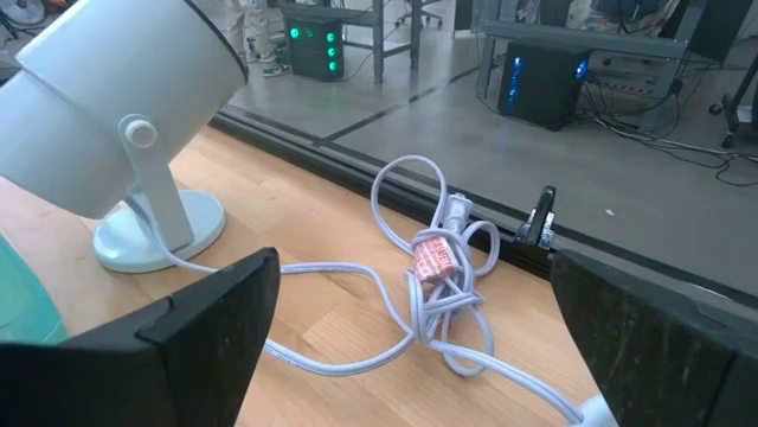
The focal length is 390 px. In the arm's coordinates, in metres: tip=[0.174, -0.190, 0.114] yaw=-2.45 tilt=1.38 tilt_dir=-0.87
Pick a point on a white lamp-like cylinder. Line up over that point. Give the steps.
White lamp-like cylinder: at (107, 113)
Going straight down, the gripper lands: below the picture
Error right in the picture ≈ -0.179 m
Error up in the picture ≈ 0.149 m
Picture right, in the arm's axes = (cos(yaw), sin(yaw)) = (cos(-2.45), sin(-2.45)) = (-0.770, -0.638)
Picture up, in the arm's axes = (-sin(yaw), cos(yaw)) = (0.638, -0.770)
Move = error right · picture right + error up · picture up = -0.179 · (-0.770, -0.638) + 0.149 · (0.638, -0.770) = (0.233, -0.001) m
New position = tip + move = (0.174, -0.190) + (0.233, -0.001) = (0.407, -0.191) m
Length of the move = √(0.233² + (-0.001)²) = 0.233 m
Lined up before moving (within 0.02 m)? 0.233 ≥ 0.02, so no
